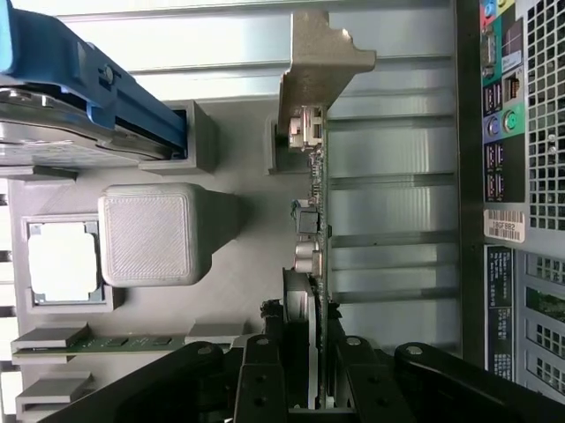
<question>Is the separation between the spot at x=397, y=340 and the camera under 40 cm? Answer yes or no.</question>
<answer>yes</answer>
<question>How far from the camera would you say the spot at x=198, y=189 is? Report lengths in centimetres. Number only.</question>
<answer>9.9</answer>
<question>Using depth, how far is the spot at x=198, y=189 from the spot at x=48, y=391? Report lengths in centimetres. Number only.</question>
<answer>21.5</answer>
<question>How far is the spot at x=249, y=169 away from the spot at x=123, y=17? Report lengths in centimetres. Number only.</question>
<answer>13.6</answer>
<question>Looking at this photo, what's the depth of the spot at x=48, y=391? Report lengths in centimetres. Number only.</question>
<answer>22.2</answer>
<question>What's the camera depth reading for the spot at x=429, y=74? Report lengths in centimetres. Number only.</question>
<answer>22.9</answer>
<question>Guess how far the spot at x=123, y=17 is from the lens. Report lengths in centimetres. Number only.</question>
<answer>23.5</answer>
